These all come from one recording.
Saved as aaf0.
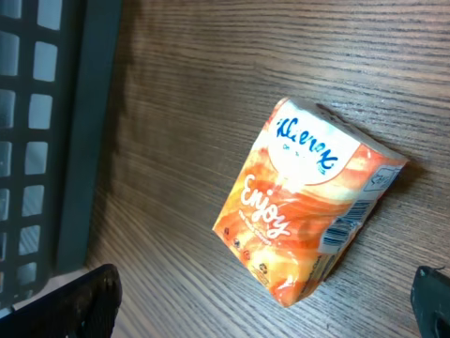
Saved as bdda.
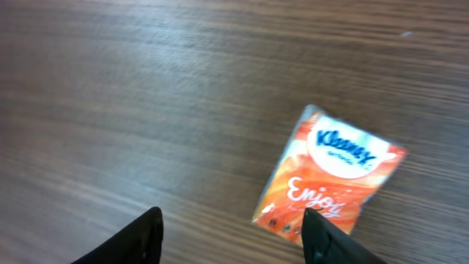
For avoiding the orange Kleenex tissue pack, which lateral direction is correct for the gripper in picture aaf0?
left
